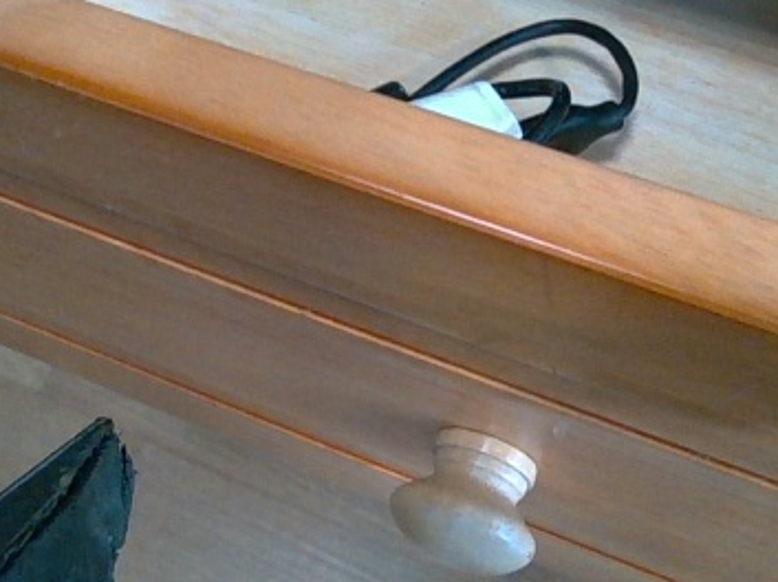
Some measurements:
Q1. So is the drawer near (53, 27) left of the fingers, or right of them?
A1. left

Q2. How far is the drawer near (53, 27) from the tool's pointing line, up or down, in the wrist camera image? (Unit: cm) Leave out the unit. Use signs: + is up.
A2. 3.7

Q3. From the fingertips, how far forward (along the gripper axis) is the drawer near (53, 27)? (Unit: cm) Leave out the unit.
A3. 3.7

